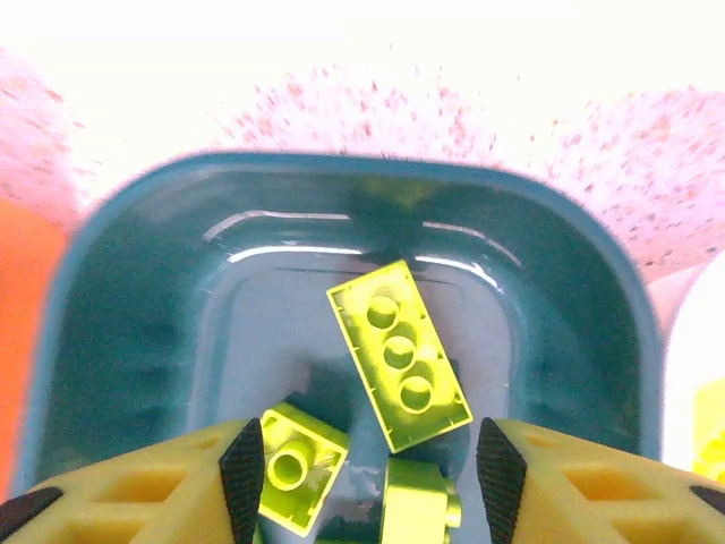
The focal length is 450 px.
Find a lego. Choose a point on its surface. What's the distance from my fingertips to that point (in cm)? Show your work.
Where the fingertips would meet: pixel (370, 441), depth ≈ 9.3 cm
Lego: pixel (393, 342), depth ≈ 16.7 cm
Ahead = object depth − fingertip depth = 16.7 − 9.3 = 7.4 cm
Right of the fingertips ≈ 1.0 cm
Down from the fingertips ≈ -1.0 cm
Total distance = √(ahead² + right² + down²) = √(7.4² + 1.0² + (-1.0)²) = 7.5 cm
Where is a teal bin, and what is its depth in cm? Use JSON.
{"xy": [189, 317], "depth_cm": 18.1}
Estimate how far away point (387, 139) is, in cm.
18.9
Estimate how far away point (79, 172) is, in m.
0.19
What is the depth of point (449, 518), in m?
0.14
